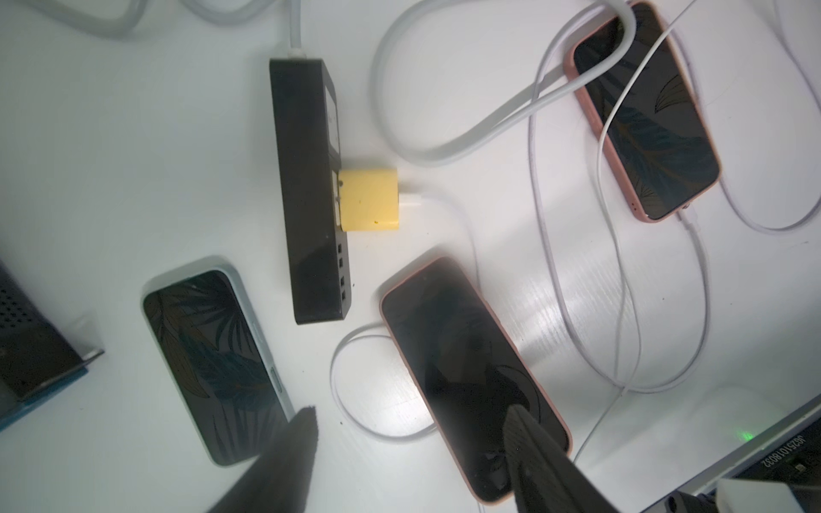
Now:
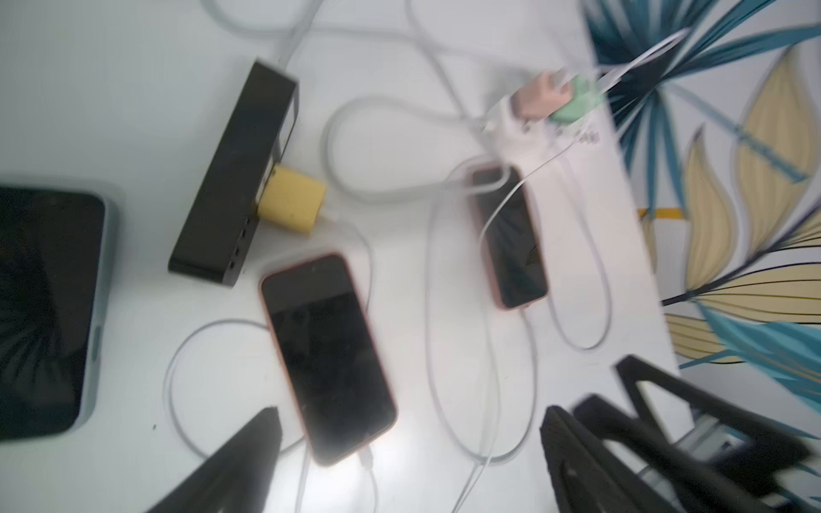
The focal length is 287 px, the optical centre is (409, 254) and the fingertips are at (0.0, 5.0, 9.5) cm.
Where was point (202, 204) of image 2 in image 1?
[296, 256]
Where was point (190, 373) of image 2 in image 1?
[346, 382]
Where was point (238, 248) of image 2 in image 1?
[341, 278]
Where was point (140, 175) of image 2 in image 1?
[235, 234]
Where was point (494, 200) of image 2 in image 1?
[615, 81]
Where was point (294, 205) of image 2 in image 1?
[374, 212]
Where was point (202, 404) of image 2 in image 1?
[365, 401]
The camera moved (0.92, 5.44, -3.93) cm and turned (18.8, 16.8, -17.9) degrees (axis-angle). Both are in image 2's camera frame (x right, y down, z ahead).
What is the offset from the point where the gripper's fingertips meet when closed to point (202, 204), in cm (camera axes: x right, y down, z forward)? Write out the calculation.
Same point in image 1: (296, 256)
Lens distortion: small
Corrected for the turn = (296, 256) rotated by (-18.8, -16.8, 17.9) degrees = (166, 303)
Parallax in y = 303 - 204 = 99 px
Pixels from centre = 303 - 254 = 49 px
Depth = (focal length * move down - pixels from centre * move ahead) / parallax = (287 * 5.44 - 49 * (-3.93)) / 99 = (1561.28 - (-192.57)) / 99 = 1753.85 / 99 = 17.7 cm
Right of the camera ~ -12.8 cm
Down from the camera ~ -2.9 cm
Offset = (right, down, depth) - fingertips = (-12.8, -2.9, 17.7) - (0.0, 5.0, 9.5) = (-12.8, -7.9, 8.2) cm
Would closing now pinch that exact spot? no
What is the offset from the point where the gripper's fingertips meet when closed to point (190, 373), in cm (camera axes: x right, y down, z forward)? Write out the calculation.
Same point in image 1: (346, 382)
Lens distortion: small
Corrected for the turn = (346, 382) rotated by (-18.8, -16.8, 17.9) degrees = (145, 499)
Parallax in y = 499 - 373 = 126 px
Pixels from centre = 499 - 254 = 245 px
Depth = (focal length * move down - pixels from centre * move ahead) / parallax = (287 * 5.44 - 245 * (-3.93)) / 126 = (1561.28 - (-962.85)) / 126 = 2524.13 / 126 = 20.0 cm
Right of the camera ~ -15.3 cm
Down from the camera ~ 7.8 cm
Offset = (right, down, depth) - fingertips = (-15.3, 7.8, 20.0) - (0.0, 5.0, 9.5) = (-15.3, 2.8, 10.5) cm
Would closing now pinch that exact spot? no
